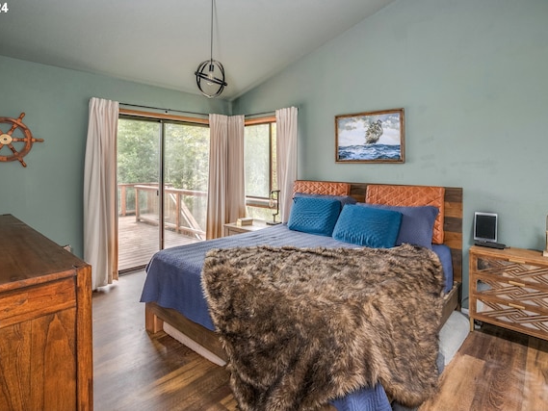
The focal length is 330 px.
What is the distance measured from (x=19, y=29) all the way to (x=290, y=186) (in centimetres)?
302

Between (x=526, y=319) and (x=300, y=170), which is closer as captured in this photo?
(x=526, y=319)

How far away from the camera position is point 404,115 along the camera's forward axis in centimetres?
335

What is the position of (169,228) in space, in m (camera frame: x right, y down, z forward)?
(-1.45, 0.32, 4.60)

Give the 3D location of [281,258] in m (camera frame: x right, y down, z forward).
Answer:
(0.06, 0.38, 2.40)

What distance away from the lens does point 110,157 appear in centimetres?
371

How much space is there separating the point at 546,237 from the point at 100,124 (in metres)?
4.30

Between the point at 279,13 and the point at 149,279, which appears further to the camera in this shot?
the point at 279,13

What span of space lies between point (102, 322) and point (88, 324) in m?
2.19

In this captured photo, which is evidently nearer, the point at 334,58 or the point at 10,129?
the point at 10,129

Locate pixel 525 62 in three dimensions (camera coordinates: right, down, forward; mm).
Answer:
(2023, -1154, 2675)

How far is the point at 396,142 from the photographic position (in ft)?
11.2

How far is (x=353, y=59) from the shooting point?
3.69 m

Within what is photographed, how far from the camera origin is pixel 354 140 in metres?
3.72

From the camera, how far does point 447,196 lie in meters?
3.10

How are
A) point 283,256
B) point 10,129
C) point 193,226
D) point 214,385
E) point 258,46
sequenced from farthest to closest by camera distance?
point 193,226 → point 258,46 → point 10,129 → point 283,256 → point 214,385

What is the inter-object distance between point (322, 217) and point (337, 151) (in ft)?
2.94

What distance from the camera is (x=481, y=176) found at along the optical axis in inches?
116

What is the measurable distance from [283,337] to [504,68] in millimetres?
2828

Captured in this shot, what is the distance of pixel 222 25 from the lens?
3.27 m

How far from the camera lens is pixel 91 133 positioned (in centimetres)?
354

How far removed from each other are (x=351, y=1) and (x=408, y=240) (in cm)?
234

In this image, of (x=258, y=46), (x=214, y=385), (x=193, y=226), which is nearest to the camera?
(x=214, y=385)
